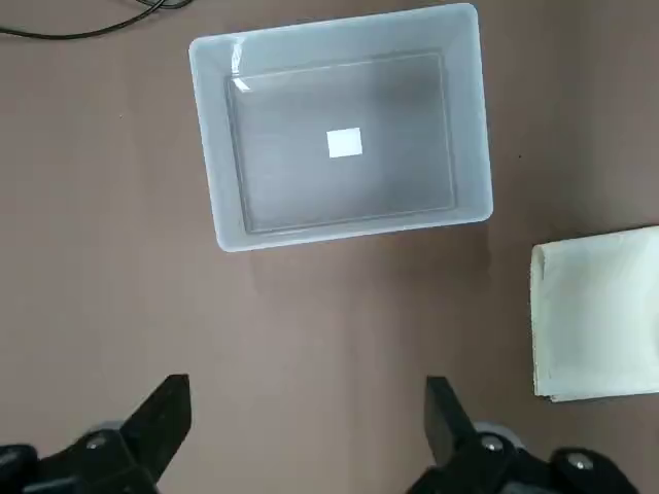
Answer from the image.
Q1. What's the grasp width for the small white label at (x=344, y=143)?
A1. 0.046 m.

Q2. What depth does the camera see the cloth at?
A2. 0.553 m.

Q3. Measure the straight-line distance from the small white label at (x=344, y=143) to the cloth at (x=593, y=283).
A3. 0.398 m.

